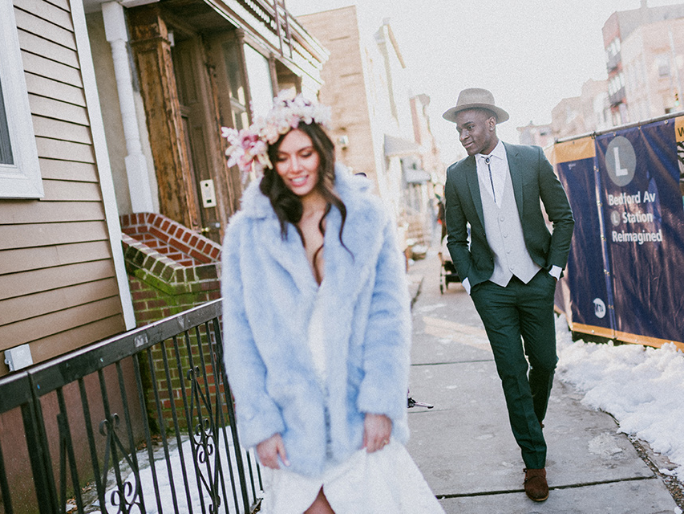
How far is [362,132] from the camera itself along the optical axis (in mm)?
18820

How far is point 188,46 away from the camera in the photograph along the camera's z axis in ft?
23.7

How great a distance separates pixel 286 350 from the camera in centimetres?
185

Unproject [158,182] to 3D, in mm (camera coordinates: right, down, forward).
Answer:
(-1945, -787, 6178)

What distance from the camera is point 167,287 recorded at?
5270mm

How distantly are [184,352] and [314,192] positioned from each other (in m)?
3.84

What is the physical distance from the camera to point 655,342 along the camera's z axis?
5124 millimetres

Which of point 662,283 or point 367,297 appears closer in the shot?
point 367,297

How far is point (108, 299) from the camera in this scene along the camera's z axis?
202 inches

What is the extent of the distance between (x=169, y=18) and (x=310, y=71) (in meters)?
5.09

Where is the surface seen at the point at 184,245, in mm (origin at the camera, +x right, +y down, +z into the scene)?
(-1567, -116, 5781)

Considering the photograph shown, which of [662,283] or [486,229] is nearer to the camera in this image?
[486,229]

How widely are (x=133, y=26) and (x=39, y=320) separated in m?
3.39

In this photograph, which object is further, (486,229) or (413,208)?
(413,208)

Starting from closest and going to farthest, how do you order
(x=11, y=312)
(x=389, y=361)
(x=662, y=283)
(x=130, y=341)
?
(x=389, y=361), (x=130, y=341), (x=11, y=312), (x=662, y=283)

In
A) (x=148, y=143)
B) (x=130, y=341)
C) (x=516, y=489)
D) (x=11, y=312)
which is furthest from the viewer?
(x=148, y=143)

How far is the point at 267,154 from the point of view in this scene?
2.09m

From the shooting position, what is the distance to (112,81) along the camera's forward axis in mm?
6039

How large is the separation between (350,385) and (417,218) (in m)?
25.8

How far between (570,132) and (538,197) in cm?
7515

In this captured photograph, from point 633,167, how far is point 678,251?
35.7 inches

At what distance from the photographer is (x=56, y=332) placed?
14.7ft

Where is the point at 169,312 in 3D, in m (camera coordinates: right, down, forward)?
(-1.57, 0.51, 5.32)
